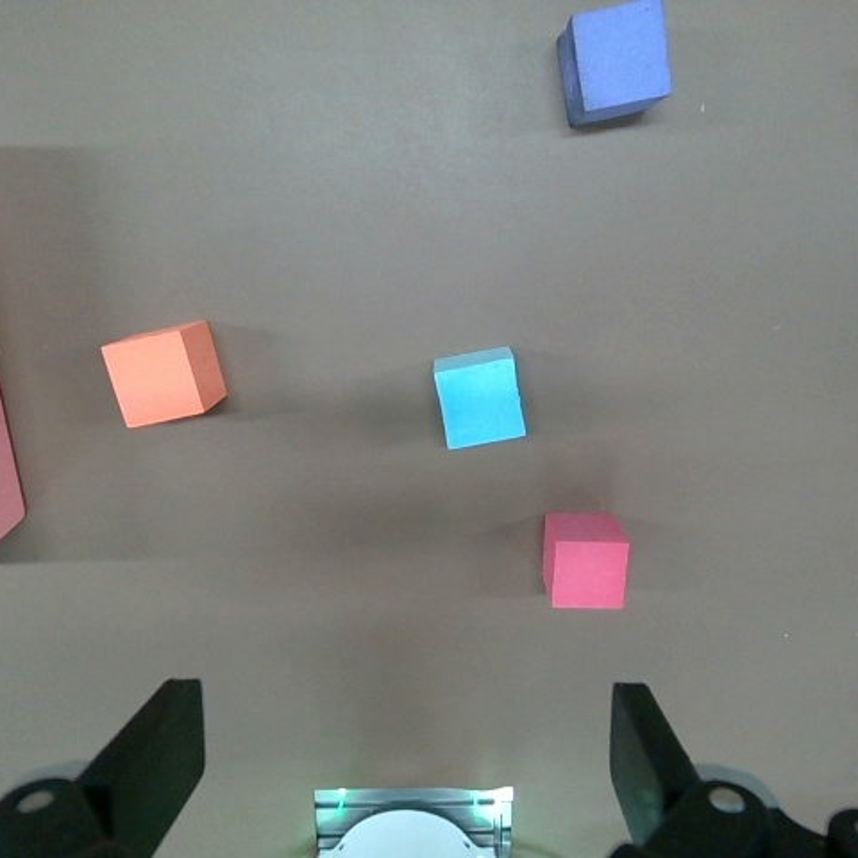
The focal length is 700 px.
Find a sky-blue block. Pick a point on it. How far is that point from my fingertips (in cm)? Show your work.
Where the fingertips would meet: at (410, 698), depth: about 16.4 cm
Sky-blue block: at (478, 392), depth: about 50.4 cm
Forward = object depth - fingertip depth = 50.4 - 16.4 = 34.0 cm
Right of the fingertips: about 2.8 cm
Down from the fingertips: about -9.4 cm
Total distance = sqrt(forward^2 + right^2 + down^2) = sqrt(34.0^2 + 2.8^2 + (-9.4)^2) = 35.4 cm
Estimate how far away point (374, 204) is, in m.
0.53
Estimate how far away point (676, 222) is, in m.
0.53
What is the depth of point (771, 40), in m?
0.50
